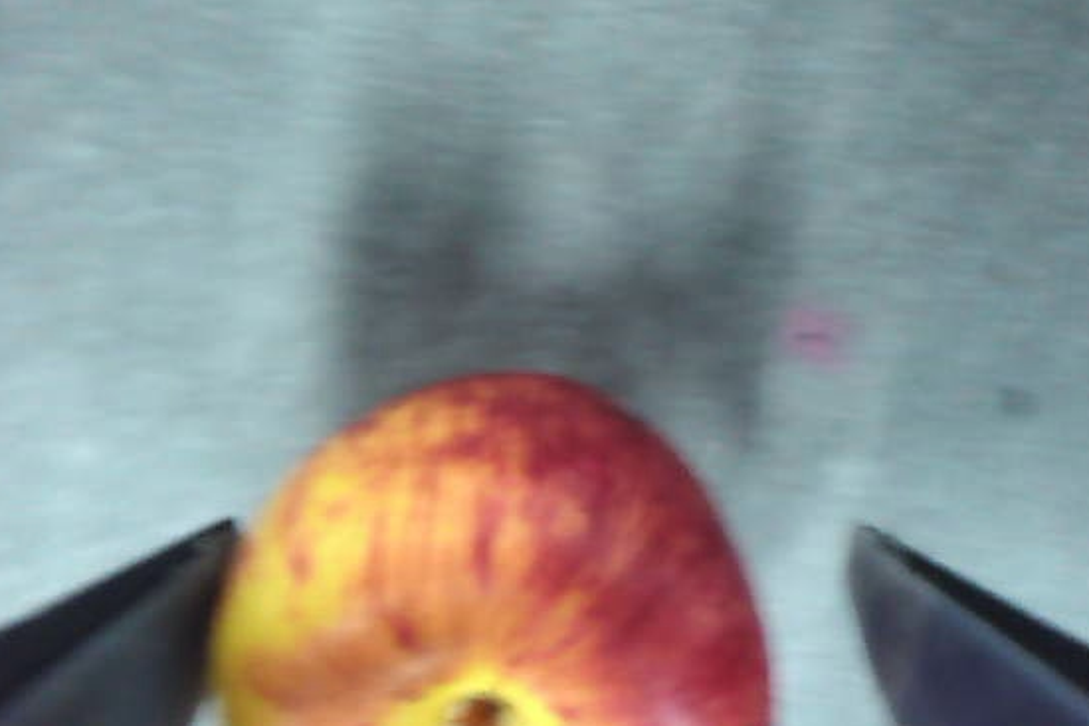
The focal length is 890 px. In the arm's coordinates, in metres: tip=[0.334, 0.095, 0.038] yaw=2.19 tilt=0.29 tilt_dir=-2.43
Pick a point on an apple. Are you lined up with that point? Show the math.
Apple: at (490, 596)
Going straight down, the gripper lands at: (563, 543)
Gap right in the image ≈ -0.007 m
Gap up in the image ≈ 0.005 m, ignoring height (the point only appears below the landing spot because of the viewpoint)
Image right, in the arm's axes = (cos(yaw), sin(yaw)) = (cos(2.19), sin(2.19)) = (-0.580, 0.814)
Image up, in the arm's axes = (-sin(yaw), cos(yaw)) = (-0.814, -0.580)
Move = gap right × image right + gap up × image up = -0.007 × (-0.580, 0.814) + 0.005 × (-0.814, -0.580) = (0.000, -0.009) m
Goal = tip + move = (0.334, 0.095) + (0.000, -0.009) = (0.334, 0.086) m
Distance to move = √(0.000² + (-0.009)²) = 0.009 m
Lined up (within 0.02 m)? 0.009 < 0.02, so yes
